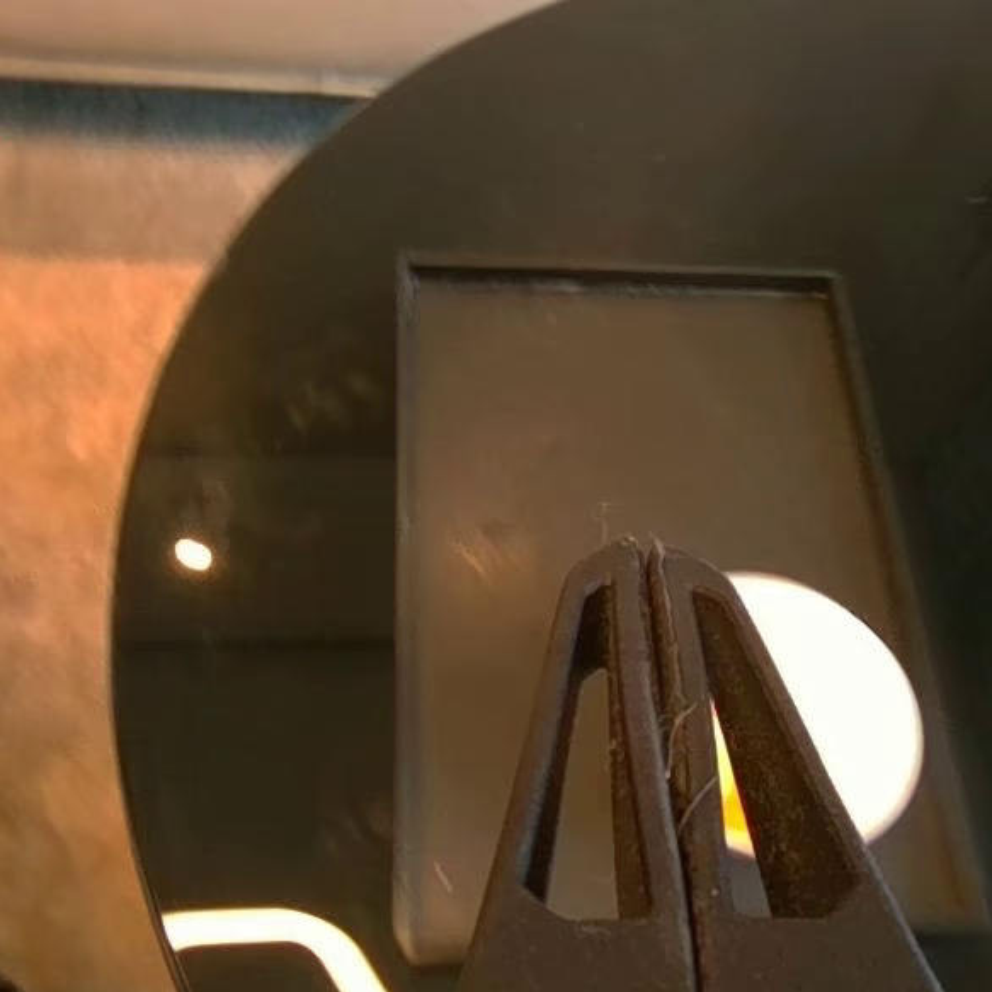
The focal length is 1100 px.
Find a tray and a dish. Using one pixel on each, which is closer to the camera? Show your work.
Tray: pixel (557, 441), depth: about 55.4 cm
Dish: pixel (848, 713), depth: about 44.8 cm
Depths: 44.8 < 55.4
Answer: dish
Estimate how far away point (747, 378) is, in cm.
58.3
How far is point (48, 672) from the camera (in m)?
0.93
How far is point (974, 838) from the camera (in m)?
0.48
